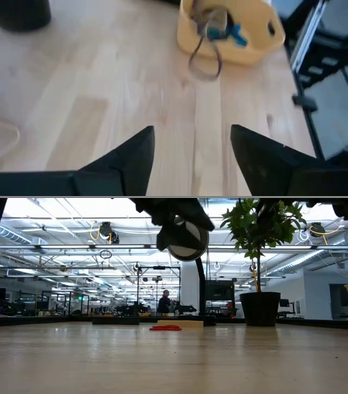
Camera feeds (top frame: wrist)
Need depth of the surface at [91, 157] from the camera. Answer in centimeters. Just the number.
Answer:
23.2
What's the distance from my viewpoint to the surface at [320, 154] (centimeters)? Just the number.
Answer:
31.7
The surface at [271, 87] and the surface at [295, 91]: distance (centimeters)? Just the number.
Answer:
6.0
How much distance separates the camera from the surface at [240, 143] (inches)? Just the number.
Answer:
3.6
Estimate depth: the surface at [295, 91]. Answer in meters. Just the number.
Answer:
0.383
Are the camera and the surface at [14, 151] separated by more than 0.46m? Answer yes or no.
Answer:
No.
